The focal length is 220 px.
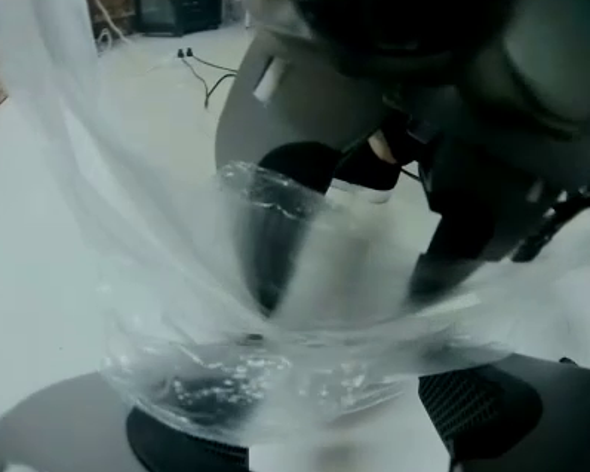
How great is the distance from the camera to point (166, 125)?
0.390 m

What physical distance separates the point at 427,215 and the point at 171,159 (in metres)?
0.462

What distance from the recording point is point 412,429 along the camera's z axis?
22.0cm

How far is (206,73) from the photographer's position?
0.476 metres

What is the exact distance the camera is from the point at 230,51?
529mm

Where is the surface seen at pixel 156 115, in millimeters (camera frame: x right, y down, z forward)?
(-288, -239, 399)

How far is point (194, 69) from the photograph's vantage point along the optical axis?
0.481m

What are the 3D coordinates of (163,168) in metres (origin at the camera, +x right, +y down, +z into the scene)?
(-0.221, -0.110, 0.350)

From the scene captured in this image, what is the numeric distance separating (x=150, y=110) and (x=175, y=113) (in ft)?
0.201

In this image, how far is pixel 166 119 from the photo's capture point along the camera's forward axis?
396 millimetres

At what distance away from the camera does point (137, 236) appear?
29.1 cm

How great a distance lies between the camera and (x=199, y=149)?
1.221 feet

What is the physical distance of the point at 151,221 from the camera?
304 mm

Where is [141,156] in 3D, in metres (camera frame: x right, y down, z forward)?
(-0.273, -0.135, 0.355)
